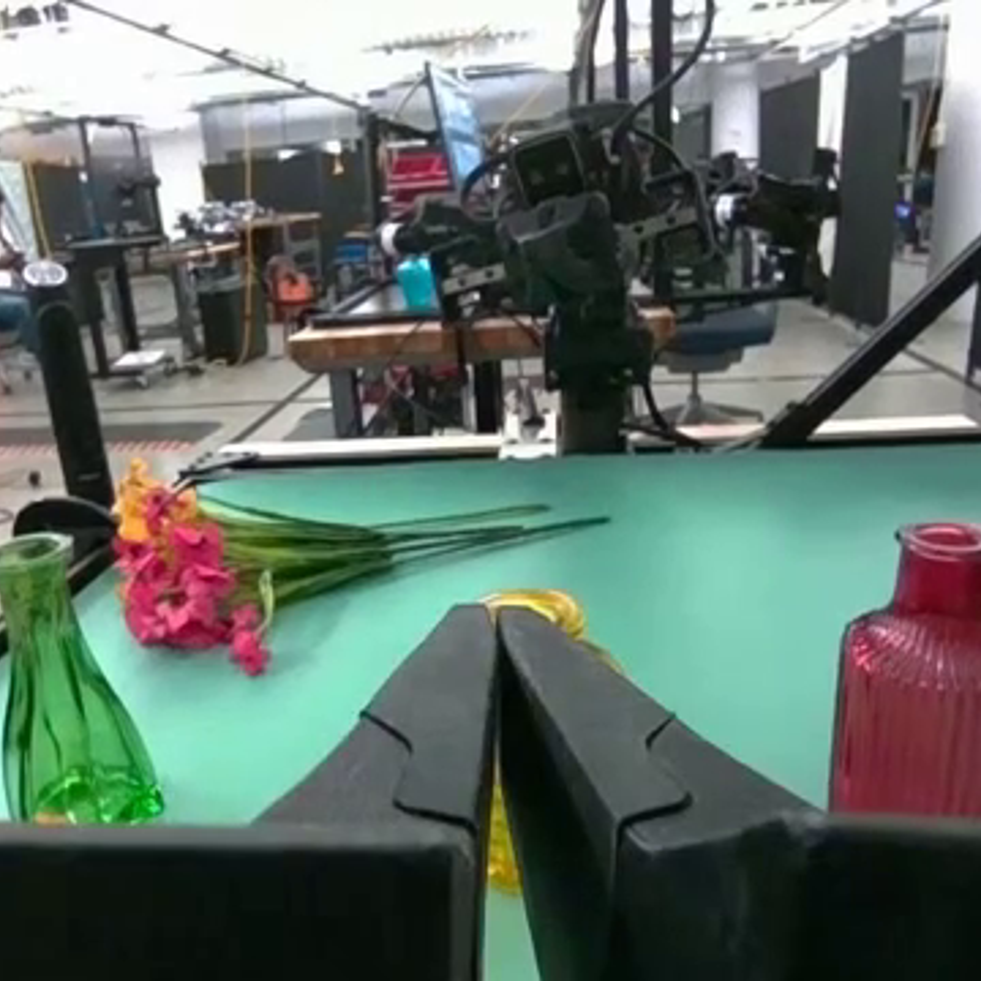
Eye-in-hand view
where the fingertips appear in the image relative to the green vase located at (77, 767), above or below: Above
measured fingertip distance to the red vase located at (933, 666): 23.7 centimetres
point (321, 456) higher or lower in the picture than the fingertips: Higher
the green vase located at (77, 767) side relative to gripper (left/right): Left
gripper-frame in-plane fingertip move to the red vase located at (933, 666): 15.6 centimetres right / 9.3 centimetres down
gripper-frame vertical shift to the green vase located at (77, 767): 18.0 centimetres down
